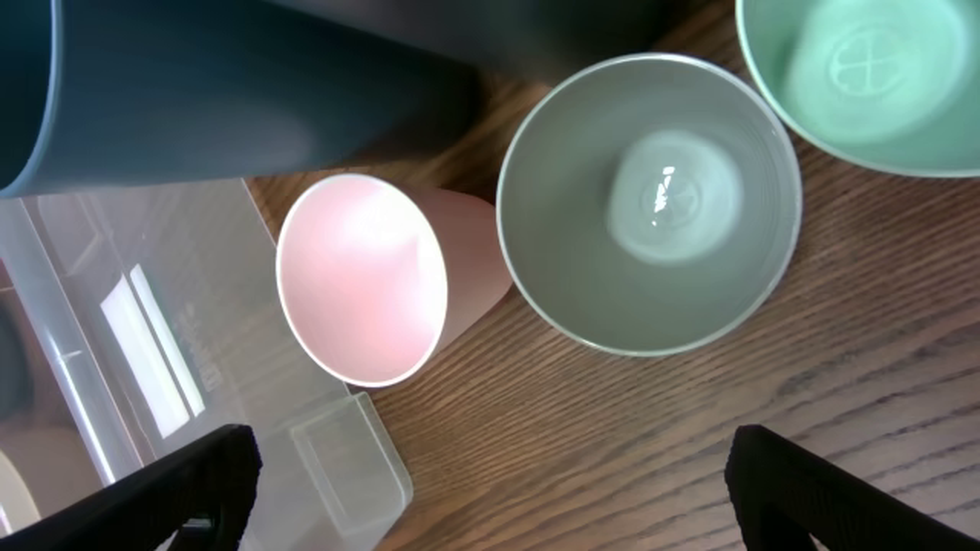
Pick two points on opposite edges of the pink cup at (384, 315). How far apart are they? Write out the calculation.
Physical span ≈ 6.9 cm
Edges: (371, 386), (407, 195)
Span in pixels = sqrt((407 - 371)^2 + (386 - 195)^2) = 194 px
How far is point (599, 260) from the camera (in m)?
0.191
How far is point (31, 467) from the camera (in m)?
0.370
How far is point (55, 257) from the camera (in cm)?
41.7
